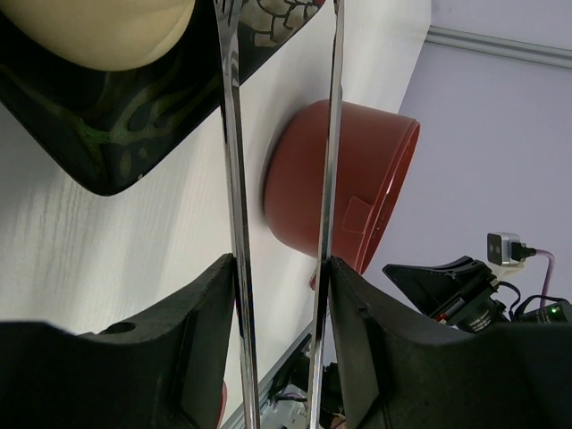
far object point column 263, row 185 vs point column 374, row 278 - Point column 374, row 278
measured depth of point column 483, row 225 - 32.8 inches
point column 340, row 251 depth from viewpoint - 10.4 inches
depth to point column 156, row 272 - 8.0 inches
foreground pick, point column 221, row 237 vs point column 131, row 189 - Point column 131, row 189
